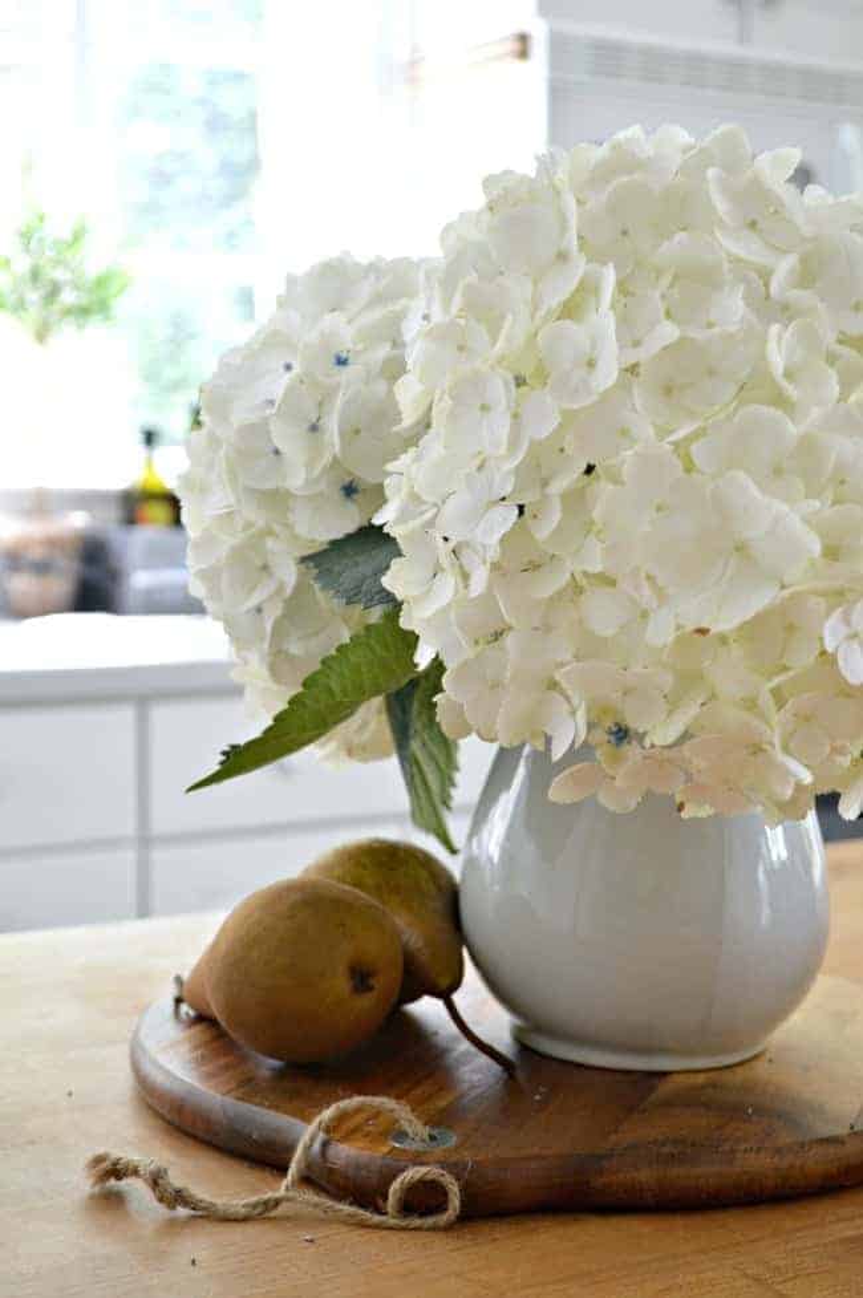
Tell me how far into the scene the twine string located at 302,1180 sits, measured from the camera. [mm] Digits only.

991

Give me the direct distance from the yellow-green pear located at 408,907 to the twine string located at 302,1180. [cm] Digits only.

14.9

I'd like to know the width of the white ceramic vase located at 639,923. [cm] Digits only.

14.0

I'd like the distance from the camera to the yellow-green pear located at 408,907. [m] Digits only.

1.105

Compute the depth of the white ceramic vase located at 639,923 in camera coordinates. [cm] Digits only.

103.7

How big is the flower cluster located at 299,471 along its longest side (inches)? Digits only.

7.0

